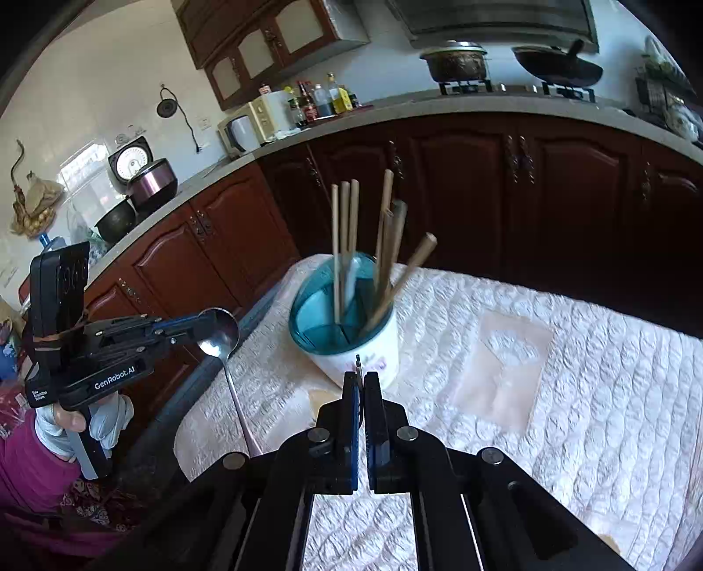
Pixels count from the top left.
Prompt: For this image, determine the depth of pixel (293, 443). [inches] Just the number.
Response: 2.9

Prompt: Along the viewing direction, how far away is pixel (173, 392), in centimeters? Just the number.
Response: 112.3

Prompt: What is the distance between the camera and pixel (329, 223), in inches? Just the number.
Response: 48.9

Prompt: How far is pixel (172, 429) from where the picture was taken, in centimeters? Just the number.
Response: 114.0

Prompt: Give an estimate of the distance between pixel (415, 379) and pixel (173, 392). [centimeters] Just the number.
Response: 131.8

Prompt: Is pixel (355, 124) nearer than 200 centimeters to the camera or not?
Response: Yes

